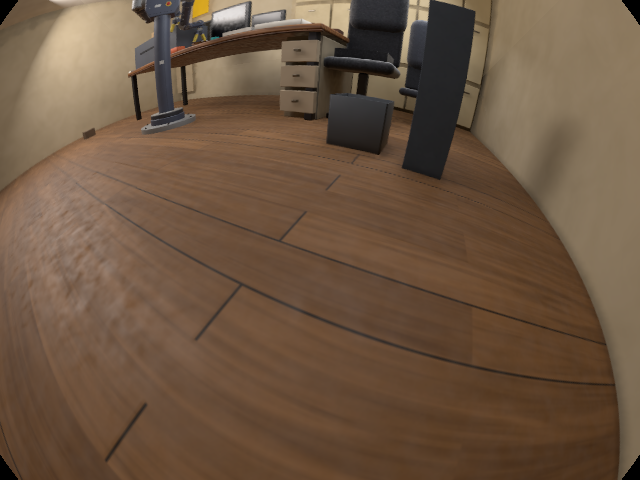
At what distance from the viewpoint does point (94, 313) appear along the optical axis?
300mm

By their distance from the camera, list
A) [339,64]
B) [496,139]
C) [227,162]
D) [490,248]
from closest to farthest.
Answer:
[490,248], [227,162], [339,64], [496,139]

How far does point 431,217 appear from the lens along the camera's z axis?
2.117 ft

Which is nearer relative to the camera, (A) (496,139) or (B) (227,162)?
(B) (227,162)

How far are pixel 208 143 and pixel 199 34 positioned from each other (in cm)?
201.5

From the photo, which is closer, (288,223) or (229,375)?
(229,375)

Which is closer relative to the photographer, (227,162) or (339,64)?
(227,162)

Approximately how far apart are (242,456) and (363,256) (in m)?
0.432

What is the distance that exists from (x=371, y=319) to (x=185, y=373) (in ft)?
1.039

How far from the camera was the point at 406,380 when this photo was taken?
290 mm

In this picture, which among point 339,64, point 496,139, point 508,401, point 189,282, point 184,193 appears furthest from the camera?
point 496,139

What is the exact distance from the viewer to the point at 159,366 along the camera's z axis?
10.46 inches

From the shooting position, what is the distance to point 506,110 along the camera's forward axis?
54.23 inches

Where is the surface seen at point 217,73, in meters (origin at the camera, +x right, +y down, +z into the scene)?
(-2.054, -3.337, 3.499)

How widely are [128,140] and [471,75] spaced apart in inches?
152.65

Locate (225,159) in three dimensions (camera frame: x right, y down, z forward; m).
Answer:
(-0.405, -0.345, 0.898)

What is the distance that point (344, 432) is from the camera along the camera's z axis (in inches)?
9.08

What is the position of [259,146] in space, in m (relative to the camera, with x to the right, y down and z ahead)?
(-0.294, -0.454, 1.039)

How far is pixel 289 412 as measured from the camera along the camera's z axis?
24.9 cm

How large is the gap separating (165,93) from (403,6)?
2129 mm

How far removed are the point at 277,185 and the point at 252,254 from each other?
321 millimetres

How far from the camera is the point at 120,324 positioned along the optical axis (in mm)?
301

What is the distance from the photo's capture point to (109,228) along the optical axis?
504mm
